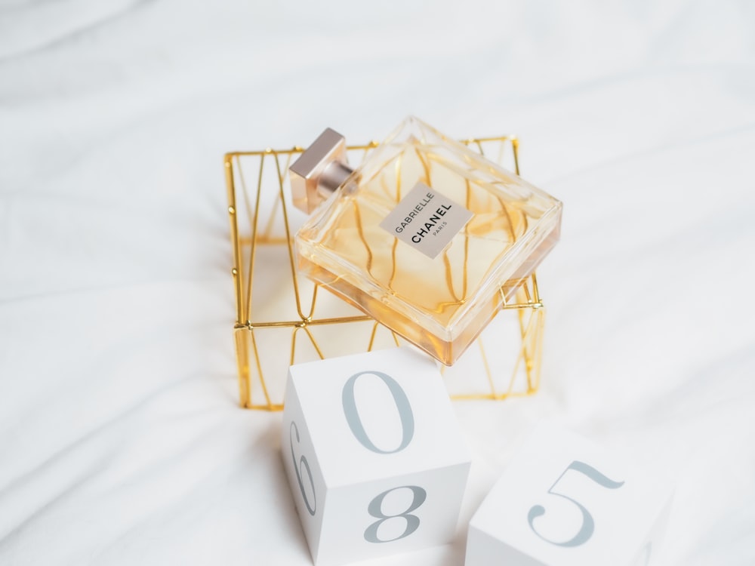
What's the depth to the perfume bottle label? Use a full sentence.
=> Looking through the camera, the perfume bottle label is about 553mm away.
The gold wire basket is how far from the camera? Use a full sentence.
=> The estimated depth of the gold wire basket from the camera is 604mm.
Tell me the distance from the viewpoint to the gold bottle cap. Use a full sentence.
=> Seen from the camera, the gold bottle cap lies at a depth of 559mm.
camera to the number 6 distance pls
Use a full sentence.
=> The depth of the number 6 is 551mm.
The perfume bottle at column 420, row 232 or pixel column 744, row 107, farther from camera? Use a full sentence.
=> In terms of distance to the camera, between the perfume bottle at column 420, row 232 and pixel column 744, row 107 the larger belongs to pixel column 744, row 107.
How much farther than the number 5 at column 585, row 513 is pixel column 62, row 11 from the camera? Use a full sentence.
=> The additional distance from the camera to pixel column 62, row 11, beyond the number 5 at column 585, row 513, is 158mm.
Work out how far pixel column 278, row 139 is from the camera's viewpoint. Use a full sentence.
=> Pixel column 278, row 139 sits 671mm from the camera.
